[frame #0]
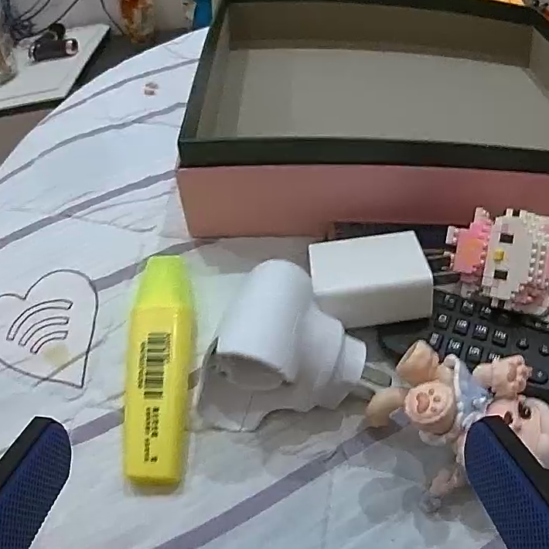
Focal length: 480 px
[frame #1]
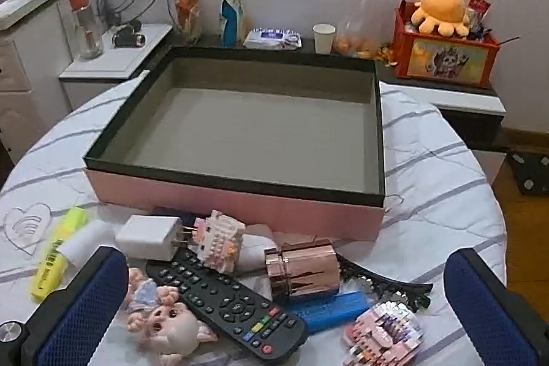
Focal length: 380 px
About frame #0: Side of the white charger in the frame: right.
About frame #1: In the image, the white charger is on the left.
